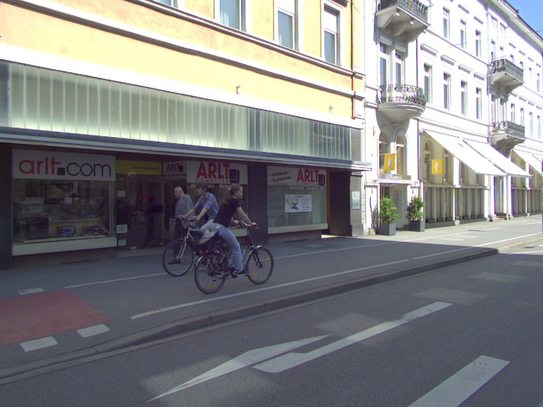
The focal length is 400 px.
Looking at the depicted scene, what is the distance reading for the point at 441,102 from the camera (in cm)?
2258

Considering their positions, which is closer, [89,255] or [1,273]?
[1,273]

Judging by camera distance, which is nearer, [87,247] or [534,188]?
[87,247]

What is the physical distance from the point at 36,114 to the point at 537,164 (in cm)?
3250

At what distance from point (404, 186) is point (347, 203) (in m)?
5.21

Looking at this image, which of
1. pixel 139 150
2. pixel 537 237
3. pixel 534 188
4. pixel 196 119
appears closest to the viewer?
pixel 139 150

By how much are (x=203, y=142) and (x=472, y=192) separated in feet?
66.1

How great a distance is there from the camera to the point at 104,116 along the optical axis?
1012cm

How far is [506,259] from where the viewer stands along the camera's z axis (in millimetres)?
11224

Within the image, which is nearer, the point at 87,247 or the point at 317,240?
the point at 87,247

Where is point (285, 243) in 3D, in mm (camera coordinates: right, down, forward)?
(448, 1254, 13194)

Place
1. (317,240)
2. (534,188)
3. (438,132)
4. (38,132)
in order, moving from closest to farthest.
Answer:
(38,132), (317,240), (438,132), (534,188)

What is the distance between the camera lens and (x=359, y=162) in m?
15.0

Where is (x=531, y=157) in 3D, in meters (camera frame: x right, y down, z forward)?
(19.37, -3.34, 31.51)

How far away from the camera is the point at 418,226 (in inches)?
801

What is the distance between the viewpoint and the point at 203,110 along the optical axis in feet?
40.3

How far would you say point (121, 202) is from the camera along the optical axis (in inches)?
610

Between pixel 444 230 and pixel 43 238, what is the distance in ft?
56.0

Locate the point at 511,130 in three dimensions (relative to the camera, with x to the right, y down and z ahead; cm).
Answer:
(1547, -458, 2717)

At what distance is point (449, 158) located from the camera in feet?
78.9

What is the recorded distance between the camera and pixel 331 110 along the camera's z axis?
1573 centimetres

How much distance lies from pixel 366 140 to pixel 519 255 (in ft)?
24.1

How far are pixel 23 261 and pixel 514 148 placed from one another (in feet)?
106
